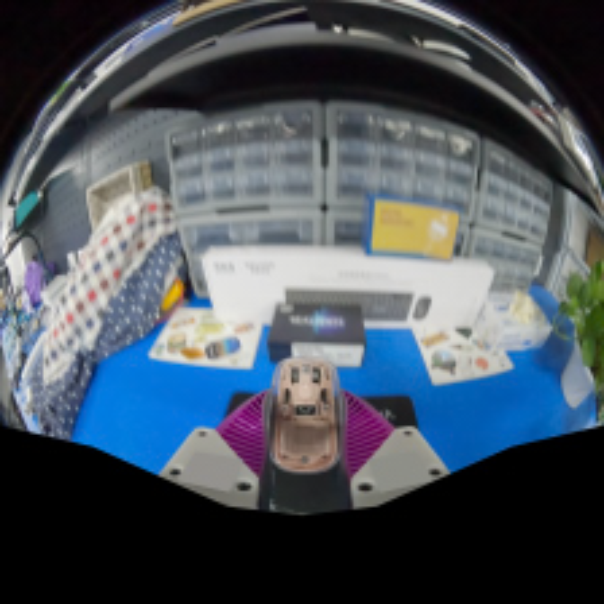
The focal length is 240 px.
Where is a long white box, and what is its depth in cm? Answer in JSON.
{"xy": [241, 281], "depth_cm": 39.7}
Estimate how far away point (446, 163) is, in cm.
29.6
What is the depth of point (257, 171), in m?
0.35
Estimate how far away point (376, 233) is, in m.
0.33
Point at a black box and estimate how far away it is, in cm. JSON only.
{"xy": [335, 335], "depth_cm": 34.7}
